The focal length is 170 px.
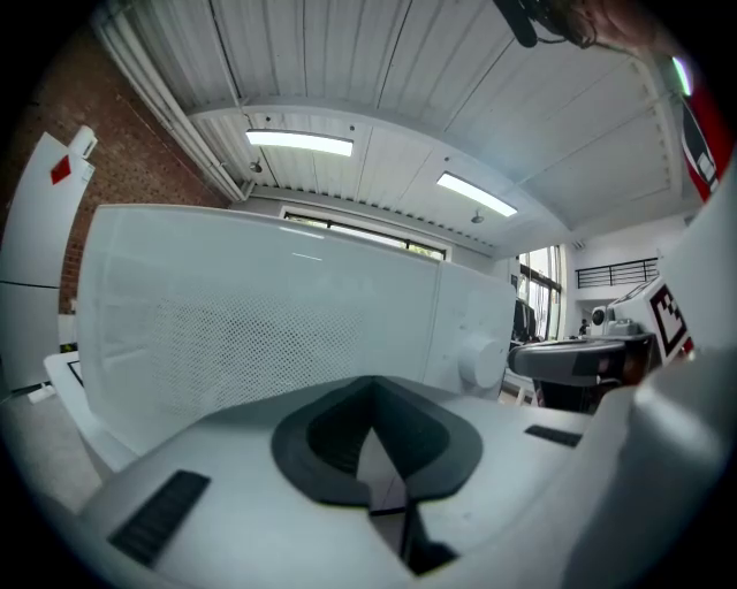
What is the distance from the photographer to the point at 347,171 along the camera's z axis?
2.204 m

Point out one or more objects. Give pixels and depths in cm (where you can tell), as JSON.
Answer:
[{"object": "meshed door window", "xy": [255, 335]}, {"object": "round knob", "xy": [477, 360], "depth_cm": 10.8}]

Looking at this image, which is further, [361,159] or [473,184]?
[361,159]

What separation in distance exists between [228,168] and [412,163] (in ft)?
9.711

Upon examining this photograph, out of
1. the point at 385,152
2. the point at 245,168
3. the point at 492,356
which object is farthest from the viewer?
the point at 245,168

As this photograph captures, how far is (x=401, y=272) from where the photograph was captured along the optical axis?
0.425 ft

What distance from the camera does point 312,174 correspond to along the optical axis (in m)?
2.314

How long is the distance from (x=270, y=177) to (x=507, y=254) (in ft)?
16.249

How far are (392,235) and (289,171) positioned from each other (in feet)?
7.182

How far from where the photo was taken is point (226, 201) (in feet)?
7.928

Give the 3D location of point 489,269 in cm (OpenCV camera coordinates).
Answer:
(291.2, -62.3, 368.7)

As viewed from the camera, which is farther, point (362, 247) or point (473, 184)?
point (473, 184)

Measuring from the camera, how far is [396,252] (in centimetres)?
12.9

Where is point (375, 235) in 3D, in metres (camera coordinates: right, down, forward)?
(0.136, -1.210, 3.372)

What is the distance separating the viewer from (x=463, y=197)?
2.252 metres

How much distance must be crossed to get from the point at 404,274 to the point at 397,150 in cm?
233.1

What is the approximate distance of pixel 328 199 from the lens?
2866mm

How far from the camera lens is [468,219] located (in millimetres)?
2787
